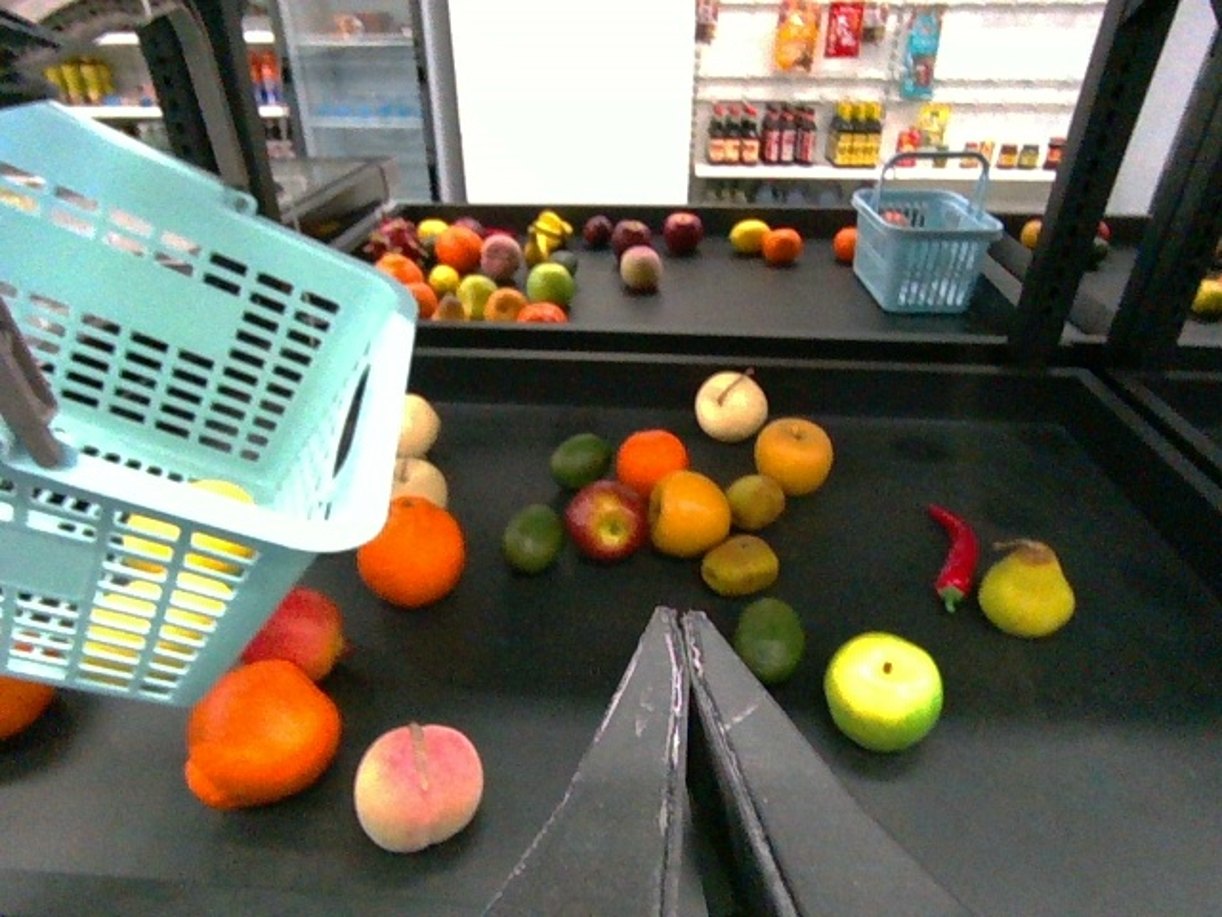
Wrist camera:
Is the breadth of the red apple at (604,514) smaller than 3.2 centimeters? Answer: Nope.
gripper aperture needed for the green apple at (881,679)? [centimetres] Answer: 8.3 centimeters.
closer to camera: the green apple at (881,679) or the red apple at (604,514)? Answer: The green apple.
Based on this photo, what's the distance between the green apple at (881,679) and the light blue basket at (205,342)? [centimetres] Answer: 54.5 centimeters.
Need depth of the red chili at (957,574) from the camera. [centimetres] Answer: 72.8 centimeters.
